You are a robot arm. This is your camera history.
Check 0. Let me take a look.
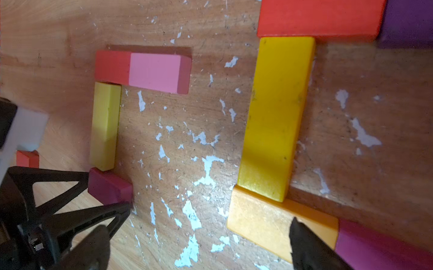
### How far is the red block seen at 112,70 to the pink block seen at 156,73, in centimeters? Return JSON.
{"estimate_cm": 6.2}

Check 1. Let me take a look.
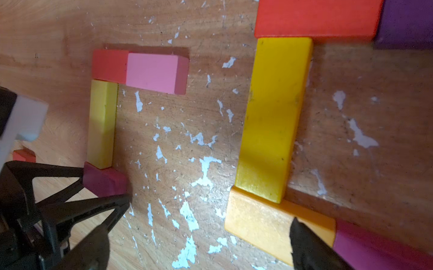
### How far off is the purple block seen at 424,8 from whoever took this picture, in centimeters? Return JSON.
{"estimate_cm": 9.0}

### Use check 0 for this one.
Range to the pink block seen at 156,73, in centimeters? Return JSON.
{"estimate_cm": 16.6}

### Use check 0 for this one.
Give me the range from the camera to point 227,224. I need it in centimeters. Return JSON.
{"estimate_cm": 14.6}

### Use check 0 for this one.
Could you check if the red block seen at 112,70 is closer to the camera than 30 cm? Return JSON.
{"estimate": true}

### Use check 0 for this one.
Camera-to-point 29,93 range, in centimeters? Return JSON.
{"estimate_cm": 33.8}

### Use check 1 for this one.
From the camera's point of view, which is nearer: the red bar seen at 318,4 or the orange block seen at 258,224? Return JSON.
{"estimate": "red bar"}

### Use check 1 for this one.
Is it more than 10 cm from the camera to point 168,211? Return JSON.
{"estimate": true}

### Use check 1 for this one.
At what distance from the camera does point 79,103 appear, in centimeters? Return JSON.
{"estimate_cm": 25.2}

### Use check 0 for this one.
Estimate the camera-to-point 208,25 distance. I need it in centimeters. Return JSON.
{"estimate_cm": 15.6}

